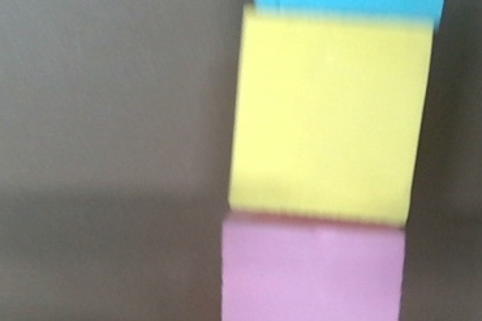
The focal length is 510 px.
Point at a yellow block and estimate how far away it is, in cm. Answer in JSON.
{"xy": [330, 95], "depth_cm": 16.0}
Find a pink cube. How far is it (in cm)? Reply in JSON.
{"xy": [310, 287], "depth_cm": 16.5}
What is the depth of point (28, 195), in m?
0.24
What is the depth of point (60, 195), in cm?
23.5
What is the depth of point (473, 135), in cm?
21.4
